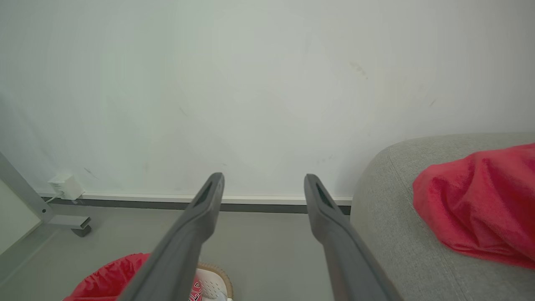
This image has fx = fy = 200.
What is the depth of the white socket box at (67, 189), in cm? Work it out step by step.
Real size ≈ 11.8 cm
Edges: (57, 175), (75, 200)
Size in pixels = √((75 − 57)² + (200 − 175)²) = 31 px
Distance from the camera = focal length × real size / size in pixels = 200 × 11.8 / 31 = 76.1 cm
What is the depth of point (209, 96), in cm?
49.7
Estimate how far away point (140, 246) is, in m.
0.65
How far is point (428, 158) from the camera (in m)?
0.29
